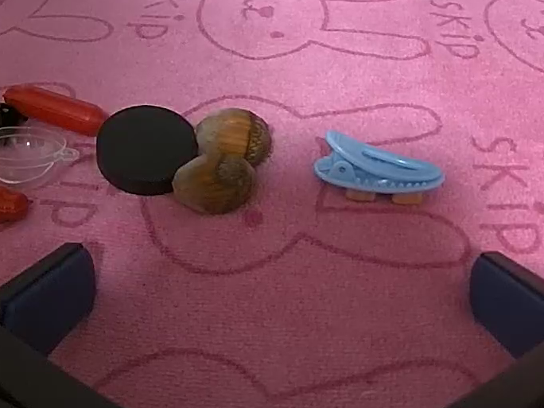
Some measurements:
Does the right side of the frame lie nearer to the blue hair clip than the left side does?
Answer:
yes
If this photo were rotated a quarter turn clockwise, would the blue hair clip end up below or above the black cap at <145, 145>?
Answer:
below
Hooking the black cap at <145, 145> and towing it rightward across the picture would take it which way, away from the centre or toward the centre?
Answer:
toward the centre
